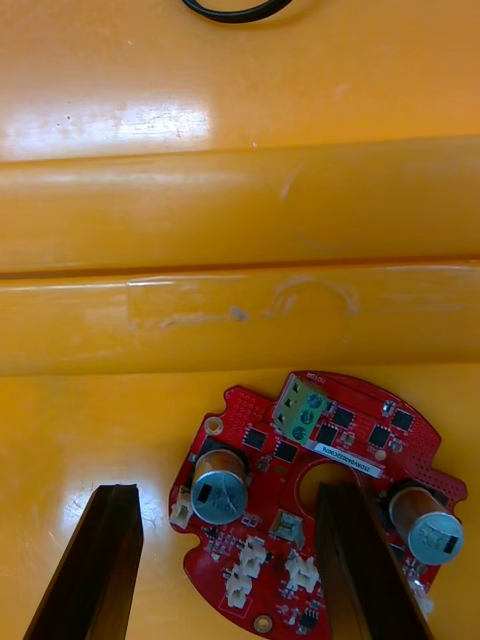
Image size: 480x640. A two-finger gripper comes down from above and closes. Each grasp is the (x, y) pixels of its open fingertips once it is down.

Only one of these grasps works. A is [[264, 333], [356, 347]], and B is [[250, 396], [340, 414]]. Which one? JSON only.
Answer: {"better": "B", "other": "misses"}

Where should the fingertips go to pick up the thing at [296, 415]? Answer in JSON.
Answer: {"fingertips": [[250, 382], [341, 425]]}

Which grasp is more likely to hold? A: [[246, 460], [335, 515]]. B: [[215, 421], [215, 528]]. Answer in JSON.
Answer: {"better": "B", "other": "finger_hits_object"}

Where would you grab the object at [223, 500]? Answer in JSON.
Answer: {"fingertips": [[159, 475], [281, 475]]}

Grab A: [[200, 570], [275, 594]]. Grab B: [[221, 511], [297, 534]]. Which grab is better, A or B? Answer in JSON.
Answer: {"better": "A", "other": "slips"}

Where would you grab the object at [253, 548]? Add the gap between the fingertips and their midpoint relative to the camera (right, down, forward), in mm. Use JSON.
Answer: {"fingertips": [[217, 614], [274, 518]], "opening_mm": 37, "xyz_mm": [5, 82, 124]}

